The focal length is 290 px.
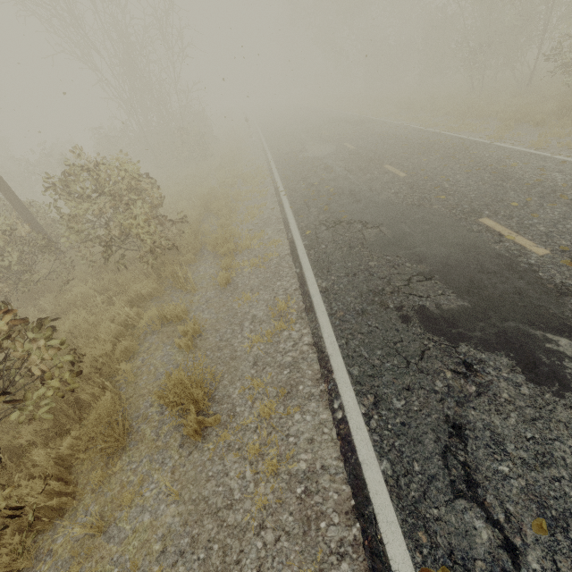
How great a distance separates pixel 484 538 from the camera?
2223 mm

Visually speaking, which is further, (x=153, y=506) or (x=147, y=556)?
(x=153, y=506)

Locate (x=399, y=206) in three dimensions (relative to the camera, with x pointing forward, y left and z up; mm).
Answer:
(7027, -2800, 1943)

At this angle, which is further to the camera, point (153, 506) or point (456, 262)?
point (456, 262)

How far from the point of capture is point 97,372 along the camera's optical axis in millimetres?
5012

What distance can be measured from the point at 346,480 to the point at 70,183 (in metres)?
8.35

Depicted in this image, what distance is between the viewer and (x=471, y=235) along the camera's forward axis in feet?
17.6

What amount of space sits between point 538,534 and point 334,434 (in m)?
1.75

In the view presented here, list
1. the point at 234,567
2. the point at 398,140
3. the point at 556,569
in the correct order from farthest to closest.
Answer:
the point at 398,140 → the point at 234,567 → the point at 556,569

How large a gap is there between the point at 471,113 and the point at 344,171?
865 centimetres

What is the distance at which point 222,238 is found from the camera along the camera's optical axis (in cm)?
747

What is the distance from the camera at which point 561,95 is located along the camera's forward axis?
1175 centimetres

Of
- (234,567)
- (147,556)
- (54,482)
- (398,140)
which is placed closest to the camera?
(234,567)

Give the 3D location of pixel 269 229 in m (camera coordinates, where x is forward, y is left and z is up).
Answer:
(8.34, 0.48, 1.66)

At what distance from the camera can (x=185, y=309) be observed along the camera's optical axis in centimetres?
578

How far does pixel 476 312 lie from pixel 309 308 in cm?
245

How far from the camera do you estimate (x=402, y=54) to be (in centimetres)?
2728

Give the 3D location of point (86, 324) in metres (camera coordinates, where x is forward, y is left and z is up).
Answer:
(5.73, 4.01, -0.78)

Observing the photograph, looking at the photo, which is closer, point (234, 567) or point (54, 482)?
point (234, 567)

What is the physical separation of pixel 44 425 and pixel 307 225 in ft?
21.1

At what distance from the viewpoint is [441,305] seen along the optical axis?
419 cm

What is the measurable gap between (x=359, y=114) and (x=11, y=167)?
3235 centimetres

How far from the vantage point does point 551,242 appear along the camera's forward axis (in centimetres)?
470
